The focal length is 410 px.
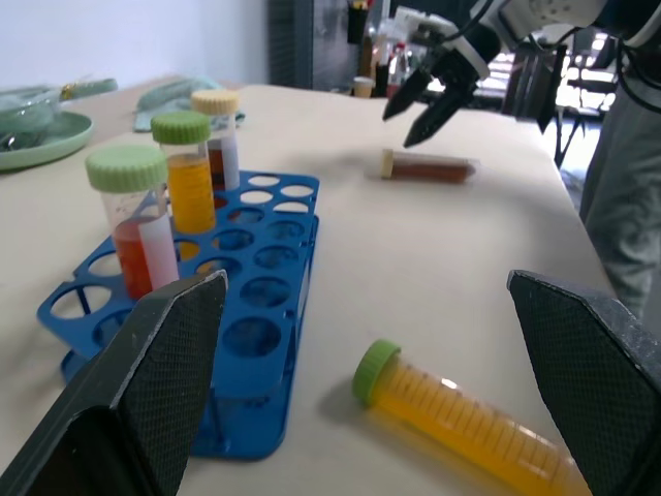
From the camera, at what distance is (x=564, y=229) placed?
396 mm

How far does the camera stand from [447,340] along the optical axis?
25.9 centimetres

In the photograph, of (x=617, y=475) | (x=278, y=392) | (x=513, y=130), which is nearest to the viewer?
(x=617, y=475)

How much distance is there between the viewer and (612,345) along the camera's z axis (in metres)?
0.064

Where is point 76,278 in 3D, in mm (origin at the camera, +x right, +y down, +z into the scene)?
(-139, 16, 224)

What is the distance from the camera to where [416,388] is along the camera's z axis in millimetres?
201

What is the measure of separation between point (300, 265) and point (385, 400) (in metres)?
0.093

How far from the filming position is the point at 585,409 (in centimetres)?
7.1

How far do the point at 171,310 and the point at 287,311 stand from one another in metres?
0.142

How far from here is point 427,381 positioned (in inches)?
8.00

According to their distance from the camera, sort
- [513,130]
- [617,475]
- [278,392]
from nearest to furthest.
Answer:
1. [617,475]
2. [278,392]
3. [513,130]

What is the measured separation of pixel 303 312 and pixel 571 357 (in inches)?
8.16

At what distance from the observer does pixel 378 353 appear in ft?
0.683

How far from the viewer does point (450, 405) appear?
0.194 metres

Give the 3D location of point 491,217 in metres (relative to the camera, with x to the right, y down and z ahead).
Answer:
(0.164, -0.033, 0.409)

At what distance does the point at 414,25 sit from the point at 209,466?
1.408 feet

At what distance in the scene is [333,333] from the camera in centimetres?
26.0

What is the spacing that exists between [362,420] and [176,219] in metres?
0.171

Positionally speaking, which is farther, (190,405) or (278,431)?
(278,431)

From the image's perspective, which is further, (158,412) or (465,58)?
(465,58)

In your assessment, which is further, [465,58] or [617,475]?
[465,58]

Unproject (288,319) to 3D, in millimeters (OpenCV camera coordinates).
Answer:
(-20, 35, 205)

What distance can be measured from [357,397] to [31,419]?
161 millimetres
